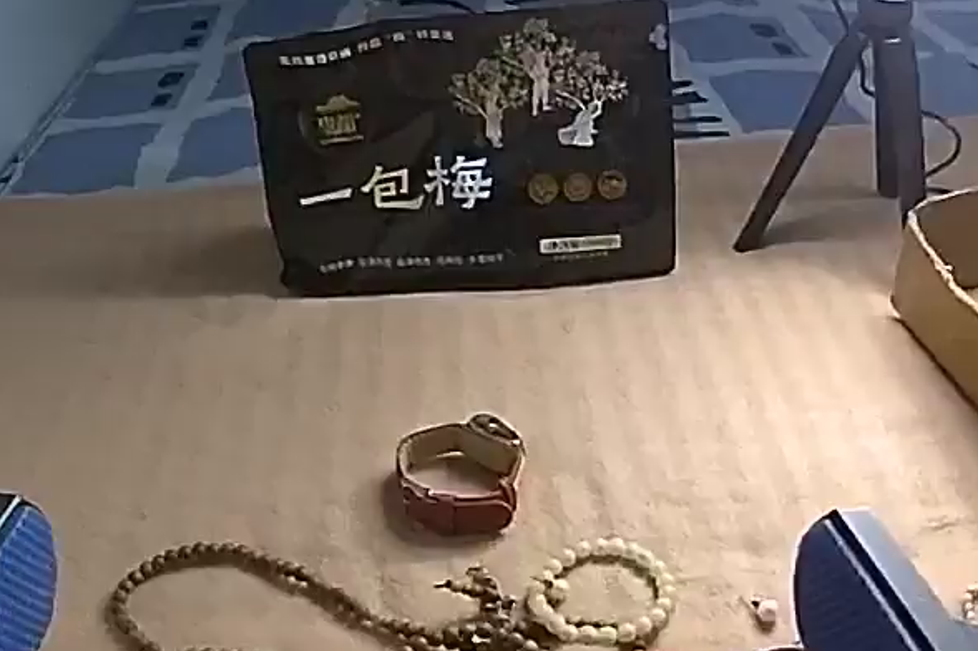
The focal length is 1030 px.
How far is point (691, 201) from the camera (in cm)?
66.6
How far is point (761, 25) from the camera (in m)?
0.974
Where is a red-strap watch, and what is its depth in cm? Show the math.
Position in the image: (489, 449)
Opposite edges: (397, 474), (518, 474)
Size in pixels = 518 - 397 = 121 px
Real size ≈ 5.7 cm
Distance from the camera = focal length · real size / size in pixels = 1030 · 5.7 / 121 = 48.5 cm
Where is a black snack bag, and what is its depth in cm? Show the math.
Position in the image: (489, 150)
Opposite edges: (262, 167), (671, 137)
Size in pixels = √((671 - 262)² + (167 - 137)²) = 410 px
Real size ≈ 23.6 cm
Distance from the camera = focal length · real size / size in pixels = 1030 · 23.6 / 410 = 59.3 cm
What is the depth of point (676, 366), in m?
0.526
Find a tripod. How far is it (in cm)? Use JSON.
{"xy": [885, 14], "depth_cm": 52.0}
